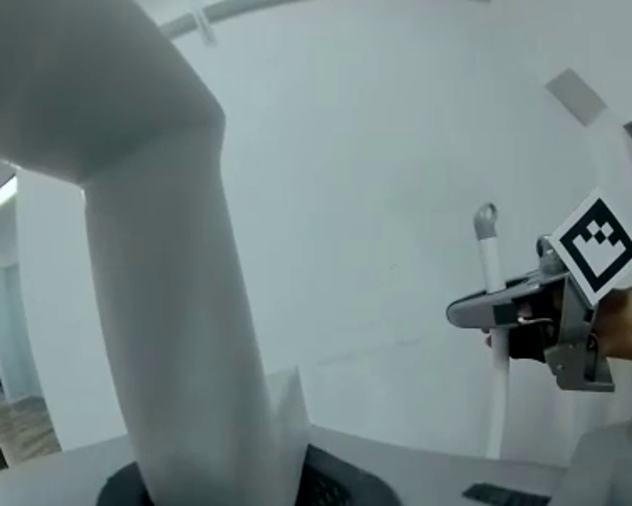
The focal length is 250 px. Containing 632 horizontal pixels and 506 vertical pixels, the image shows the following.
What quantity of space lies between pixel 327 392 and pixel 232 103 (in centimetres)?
92.6

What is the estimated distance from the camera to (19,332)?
2134 millimetres

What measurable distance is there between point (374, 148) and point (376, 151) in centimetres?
1.1

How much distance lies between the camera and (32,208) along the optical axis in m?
0.622

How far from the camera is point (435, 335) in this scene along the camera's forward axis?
69.8cm

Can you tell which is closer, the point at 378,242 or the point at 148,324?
the point at 148,324

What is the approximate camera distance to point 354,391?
65.9cm

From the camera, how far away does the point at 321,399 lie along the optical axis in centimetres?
64.9

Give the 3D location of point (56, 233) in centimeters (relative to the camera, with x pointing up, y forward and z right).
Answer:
(11.3, 62.3, -93.4)

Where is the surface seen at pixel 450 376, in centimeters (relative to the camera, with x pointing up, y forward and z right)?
(-33.8, 68.9, 40.9)

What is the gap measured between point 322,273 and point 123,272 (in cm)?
62.5

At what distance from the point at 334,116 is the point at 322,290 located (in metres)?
0.516

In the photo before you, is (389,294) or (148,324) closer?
(148,324)

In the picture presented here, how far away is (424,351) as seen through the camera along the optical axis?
69.1 centimetres

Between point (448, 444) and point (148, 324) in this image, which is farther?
point (448, 444)

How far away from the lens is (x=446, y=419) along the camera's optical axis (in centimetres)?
67.2

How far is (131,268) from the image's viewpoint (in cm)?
7.7

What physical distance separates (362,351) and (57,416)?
1.212 m

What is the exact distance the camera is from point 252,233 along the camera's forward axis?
0.693 m

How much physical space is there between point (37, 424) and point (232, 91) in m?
3.793

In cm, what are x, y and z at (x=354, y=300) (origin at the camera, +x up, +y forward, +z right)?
(-12.6, 69.1, 10.6)
